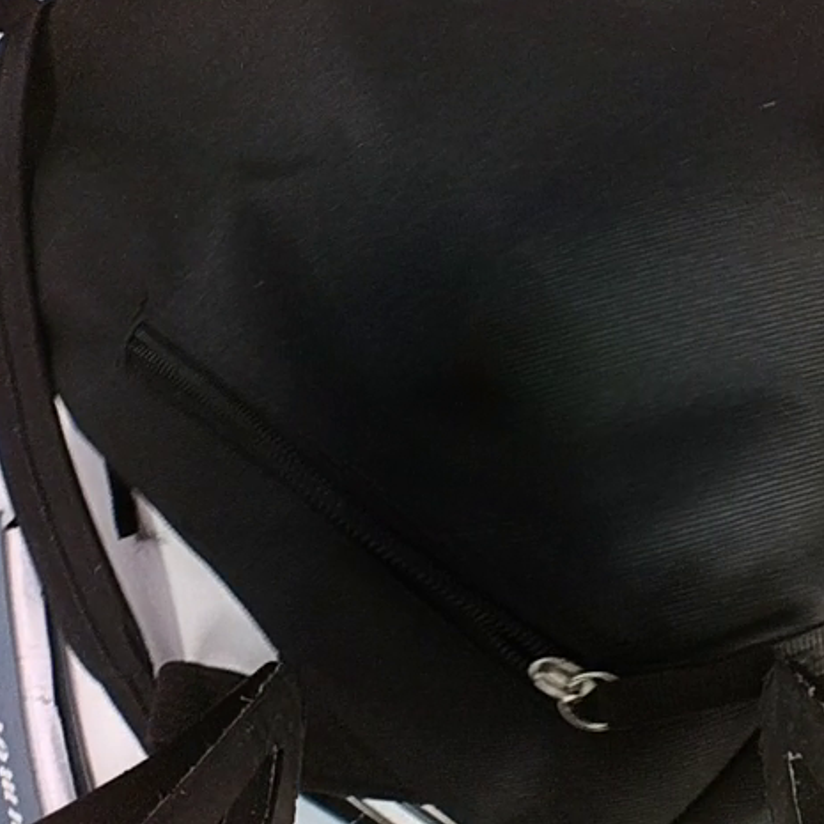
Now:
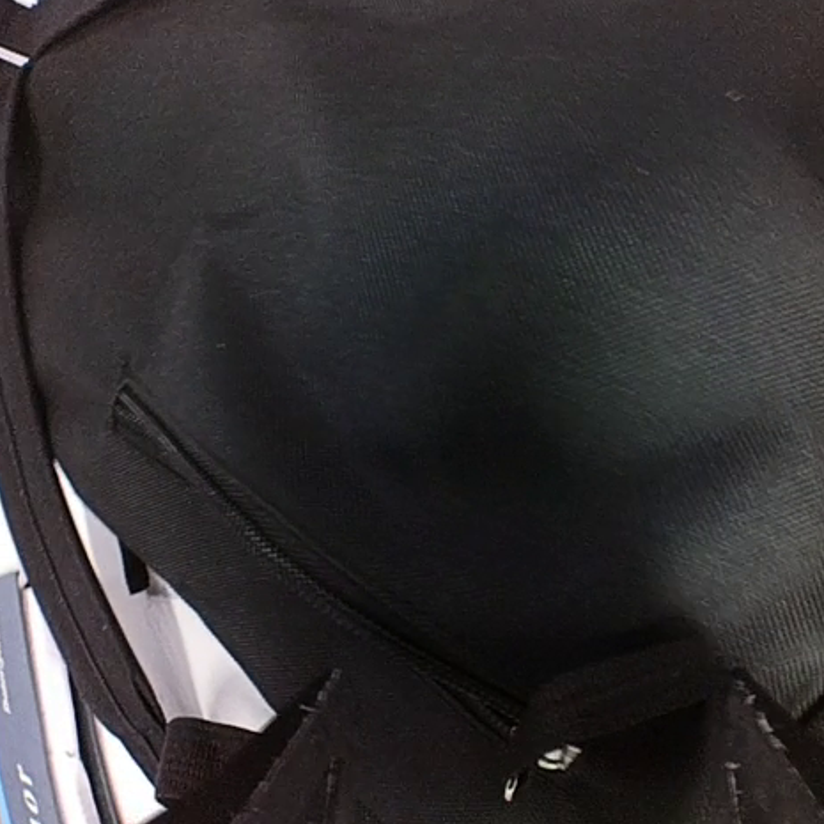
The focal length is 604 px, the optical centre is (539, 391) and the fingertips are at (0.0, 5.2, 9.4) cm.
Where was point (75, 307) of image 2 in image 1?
[91, 241]
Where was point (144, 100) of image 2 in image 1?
[175, 44]
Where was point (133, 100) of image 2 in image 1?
[163, 43]
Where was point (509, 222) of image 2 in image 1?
[553, 193]
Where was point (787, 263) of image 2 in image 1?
[805, 253]
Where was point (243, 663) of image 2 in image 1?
[247, 603]
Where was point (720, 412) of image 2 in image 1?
[737, 380]
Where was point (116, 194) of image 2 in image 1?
[141, 132]
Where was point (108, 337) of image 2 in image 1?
[127, 272]
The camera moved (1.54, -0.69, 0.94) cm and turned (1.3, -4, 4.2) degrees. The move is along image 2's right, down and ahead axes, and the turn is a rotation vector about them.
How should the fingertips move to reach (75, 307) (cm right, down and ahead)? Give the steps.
Same point in image 1: (91, 241)
Lens distortion: too large to triangulate
Depth by eye ≈ 16.0 cm
Right of the camera ≈ -15.6 cm
Down from the camera ≈ -2.8 cm
Offset = (right, down, depth) − fingertips = (-15.6, -2.8, 16.0) − (0.0, 5.2, 9.4) = (-15.6, -8.0, 6.6) cm
Between the fingers? no
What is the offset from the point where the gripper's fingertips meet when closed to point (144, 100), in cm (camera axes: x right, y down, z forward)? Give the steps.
Same point in image 1: (175, 44)
Lens distortion: large, but it mostly cancels out here
With the camera's turn undone = (175, 44) rotated by (-1.3, 4, -4.2) degrees = (212, 100)
Shift in x = 212 − 144 = 68 px
Pixels from centre = 212 − 539 = -327 px
Depth = (focal length × move right − pixels from centre × move ahead) ÷ shift = (604 × 1.54 − (-327) × 0.94) ÷ 68 = (930.16 − (-307.38)) ÷ 68 = 1237.54 ÷ 68 = 18.2 cm
Right of the camera ≈ -15.4 cm
Down from the camera ≈ -11.4 cm
Offset = (right, down, depth) − fingertips = (-15.4, -11.4, 18.2) − (0.0, 5.2, 9.4) = (-15.4, -16.6, 8.8) cm
Between the fingers? no
